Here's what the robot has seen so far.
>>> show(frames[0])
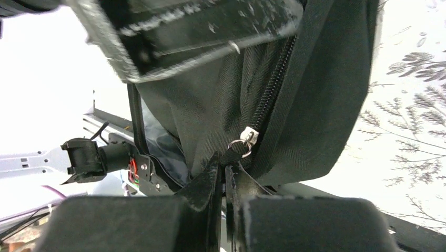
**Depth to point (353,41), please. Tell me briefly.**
20.9 cm, roughly.

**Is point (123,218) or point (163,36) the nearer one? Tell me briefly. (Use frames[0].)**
Point (123,218) is the nearer one.

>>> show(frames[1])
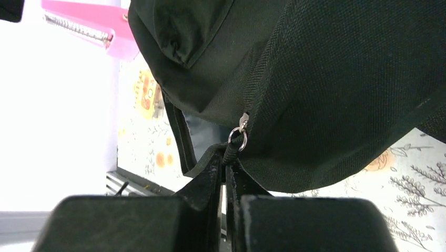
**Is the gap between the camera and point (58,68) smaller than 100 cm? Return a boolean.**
true

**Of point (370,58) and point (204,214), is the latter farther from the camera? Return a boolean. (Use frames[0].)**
false

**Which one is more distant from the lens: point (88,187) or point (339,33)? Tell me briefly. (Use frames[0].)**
The farther one is point (88,187).

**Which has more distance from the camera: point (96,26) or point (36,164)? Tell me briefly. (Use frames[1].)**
Point (36,164) lies farther out.

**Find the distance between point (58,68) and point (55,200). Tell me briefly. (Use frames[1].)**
That's roughly 38.4 cm.

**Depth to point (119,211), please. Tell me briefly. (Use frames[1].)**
The camera is 3.3 cm from point (119,211).

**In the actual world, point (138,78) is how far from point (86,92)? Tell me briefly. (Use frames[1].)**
Close to 24.5 cm.

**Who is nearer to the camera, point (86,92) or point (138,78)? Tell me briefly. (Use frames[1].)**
Point (138,78), I think.

